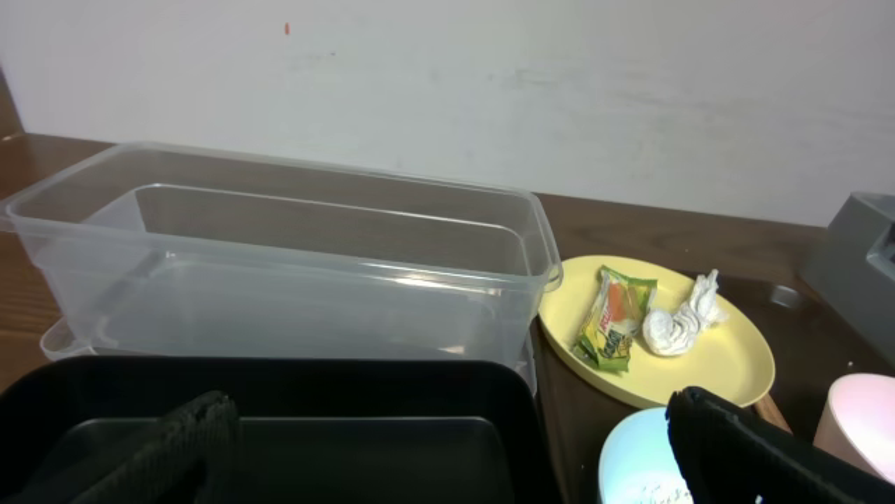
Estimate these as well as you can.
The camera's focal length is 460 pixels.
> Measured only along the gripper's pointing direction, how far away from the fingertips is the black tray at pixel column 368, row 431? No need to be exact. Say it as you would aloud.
Thirteen centimetres
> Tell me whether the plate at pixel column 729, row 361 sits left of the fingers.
Nope
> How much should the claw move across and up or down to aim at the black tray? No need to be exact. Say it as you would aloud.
Five centimetres to the left, fourteen centimetres down
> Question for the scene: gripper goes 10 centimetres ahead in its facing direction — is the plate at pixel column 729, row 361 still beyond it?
Yep
